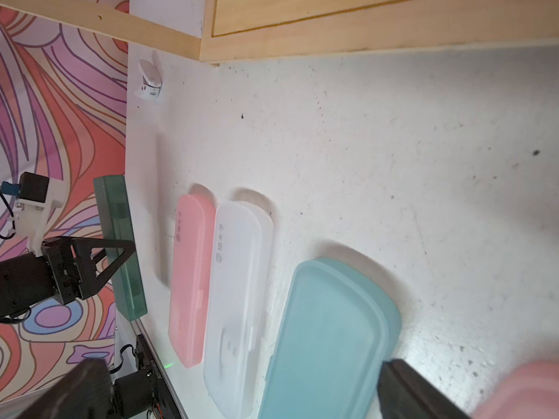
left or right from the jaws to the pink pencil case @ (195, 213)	Left
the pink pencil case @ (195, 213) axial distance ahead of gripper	24 centimetres
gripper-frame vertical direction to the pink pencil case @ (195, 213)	Down
